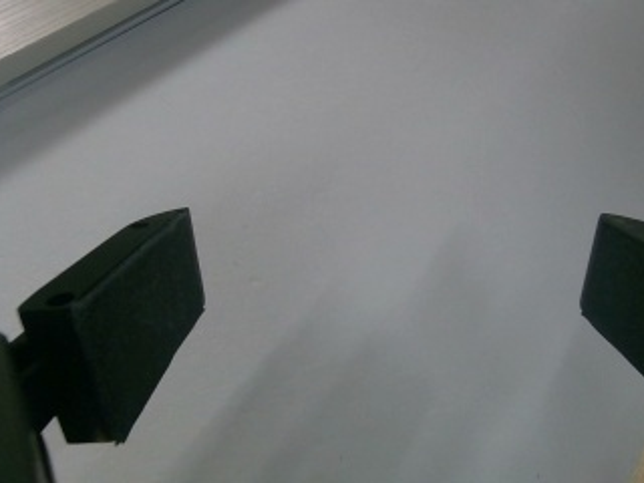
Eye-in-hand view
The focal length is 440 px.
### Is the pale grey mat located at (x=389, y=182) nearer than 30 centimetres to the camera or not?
Yes.

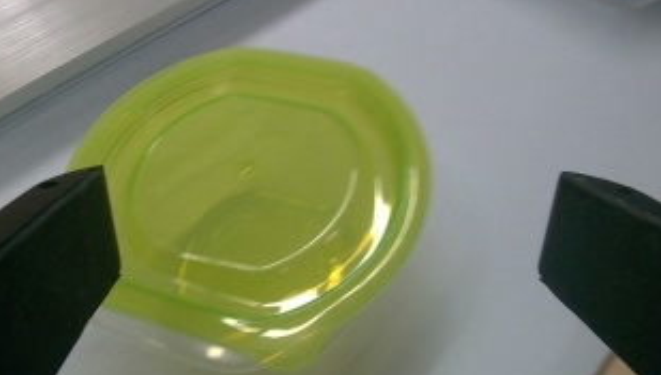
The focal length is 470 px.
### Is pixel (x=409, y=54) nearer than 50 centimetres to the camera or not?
Yes.

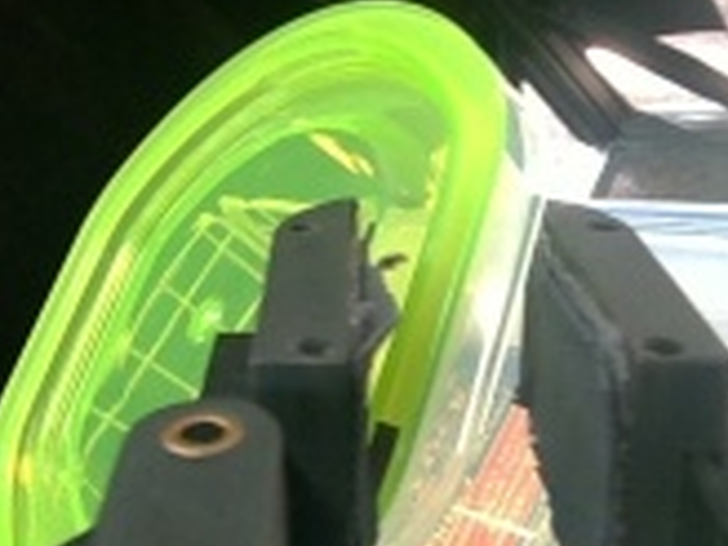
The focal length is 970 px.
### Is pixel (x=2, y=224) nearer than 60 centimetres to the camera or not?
No.

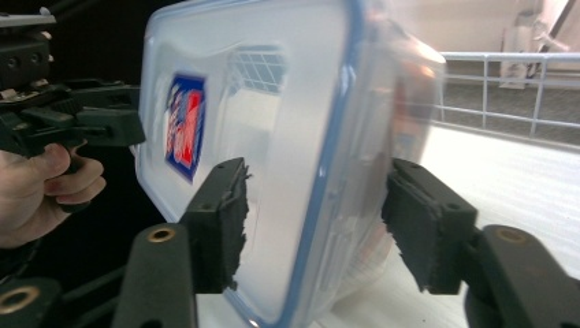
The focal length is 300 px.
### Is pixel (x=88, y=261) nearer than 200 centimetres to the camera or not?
Yes.

